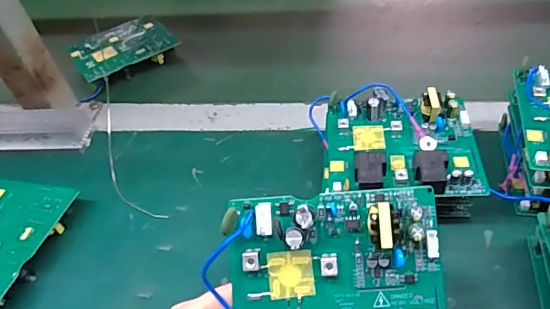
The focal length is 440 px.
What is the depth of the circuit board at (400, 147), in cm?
38.6
